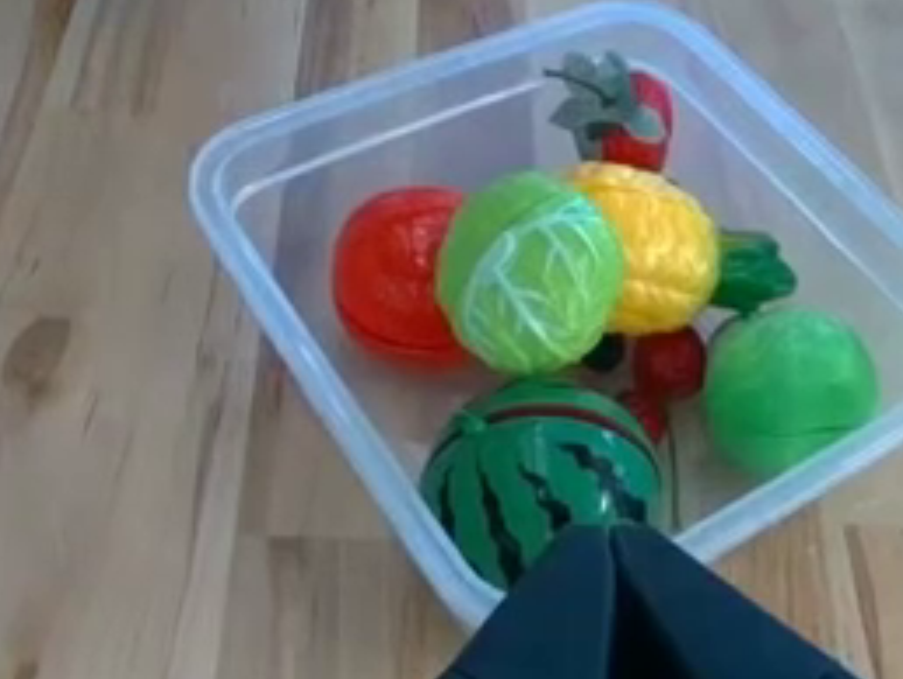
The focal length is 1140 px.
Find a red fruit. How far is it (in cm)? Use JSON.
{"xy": [400, 222], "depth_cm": 34.2}
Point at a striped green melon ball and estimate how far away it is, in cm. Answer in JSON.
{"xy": [533, 250], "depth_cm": 28.4}
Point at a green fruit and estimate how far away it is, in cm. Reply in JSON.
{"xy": [789, 393], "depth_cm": 32.2}
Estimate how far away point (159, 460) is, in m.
0.342
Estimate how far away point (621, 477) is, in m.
0.280
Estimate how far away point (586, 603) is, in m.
0.085
